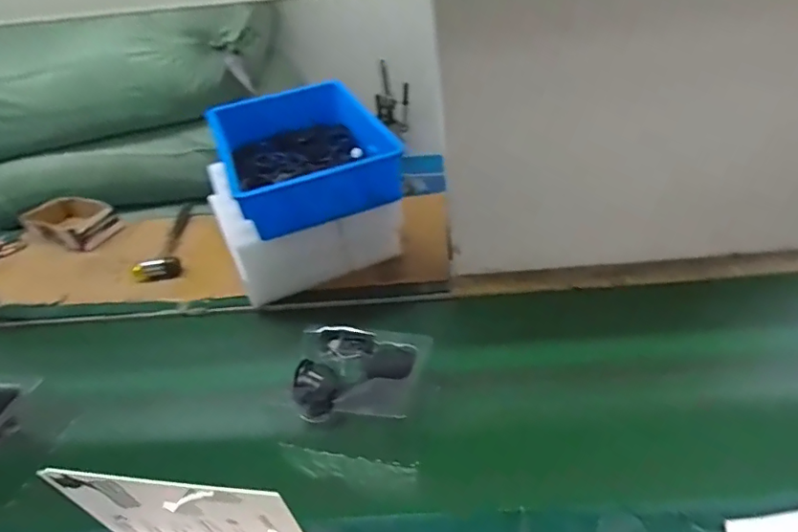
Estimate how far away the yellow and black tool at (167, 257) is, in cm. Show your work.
Opposite edges: (193, 205), (134, 278)
Physical size across the line of sight ≈ 19.3 cm
Size in the image = √((193 − 134)² + (278 − 205)²) = 94 px
Focal length ≈ 530 px
Depth = focal length × physical size ÷ size in the image = 530 × 19.3 ÷ 94 = 108.8 cm
